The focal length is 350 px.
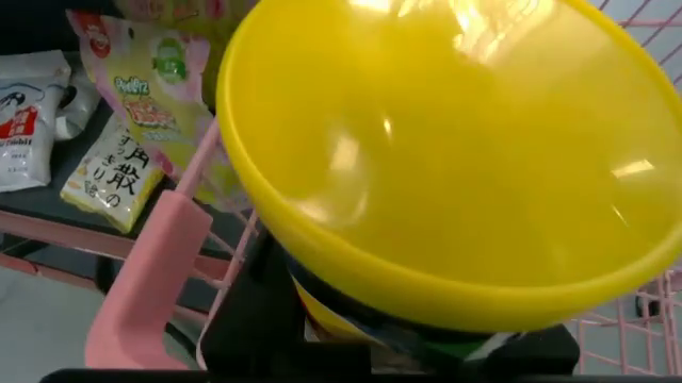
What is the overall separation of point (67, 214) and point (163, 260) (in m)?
0.40

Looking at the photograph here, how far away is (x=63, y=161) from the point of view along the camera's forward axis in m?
0.50

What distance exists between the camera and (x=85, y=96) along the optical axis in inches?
21.03

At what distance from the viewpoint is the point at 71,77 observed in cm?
52.5

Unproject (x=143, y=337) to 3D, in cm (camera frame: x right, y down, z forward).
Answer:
(-7.8, 5.8, 14.0)

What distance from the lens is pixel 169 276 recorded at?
155 mm

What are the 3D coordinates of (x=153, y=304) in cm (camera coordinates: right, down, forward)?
(-7.7, 4.8, 14.7)

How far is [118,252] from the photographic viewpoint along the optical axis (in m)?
0.45

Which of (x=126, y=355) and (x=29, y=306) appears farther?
(x=29, y=306)

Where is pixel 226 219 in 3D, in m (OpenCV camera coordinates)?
(-0.128, 0.032, 0.403)

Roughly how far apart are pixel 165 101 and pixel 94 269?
0.83 m

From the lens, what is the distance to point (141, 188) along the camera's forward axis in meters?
0.42

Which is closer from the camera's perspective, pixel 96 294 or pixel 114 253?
pixel 114 253

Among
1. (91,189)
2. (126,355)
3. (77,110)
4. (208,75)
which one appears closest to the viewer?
(126,355)

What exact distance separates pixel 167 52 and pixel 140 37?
3.7cm

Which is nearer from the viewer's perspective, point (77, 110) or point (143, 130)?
point (143, 130)

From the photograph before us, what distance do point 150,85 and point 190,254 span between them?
0.19 meters

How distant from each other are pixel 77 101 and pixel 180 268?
0.52 m

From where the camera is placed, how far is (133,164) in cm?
43.7

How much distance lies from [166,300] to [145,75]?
213 millimetres

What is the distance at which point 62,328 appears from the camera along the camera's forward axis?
0.95 meters

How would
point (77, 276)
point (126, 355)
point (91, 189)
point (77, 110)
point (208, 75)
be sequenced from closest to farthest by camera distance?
point (126, 355)
point (208, 75)
point (91, 189)
point (77, 110)
point (77, 276)

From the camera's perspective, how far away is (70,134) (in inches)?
19.68
